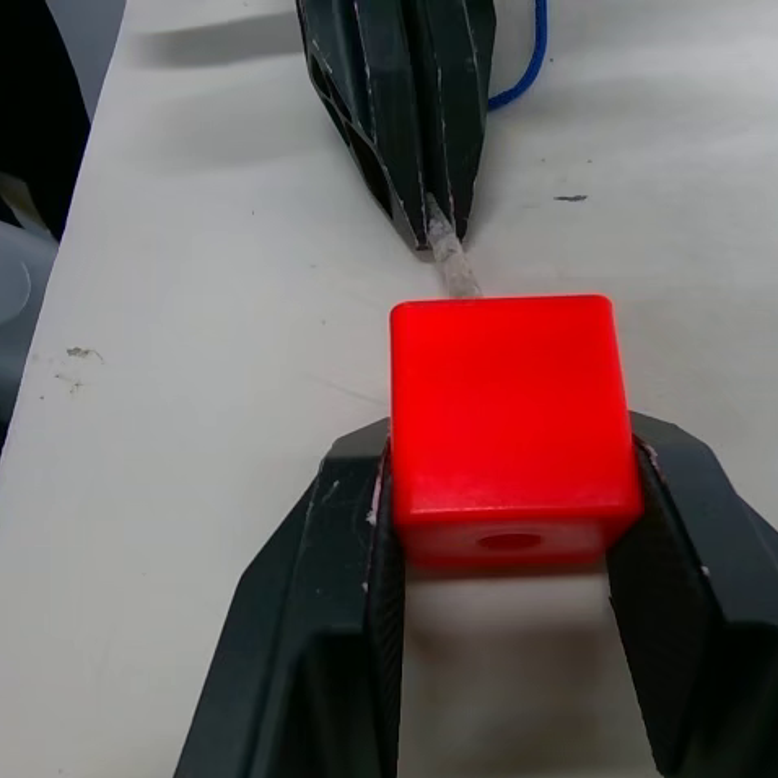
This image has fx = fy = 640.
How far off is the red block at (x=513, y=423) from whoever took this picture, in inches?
2.9
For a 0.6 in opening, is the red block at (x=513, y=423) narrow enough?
No
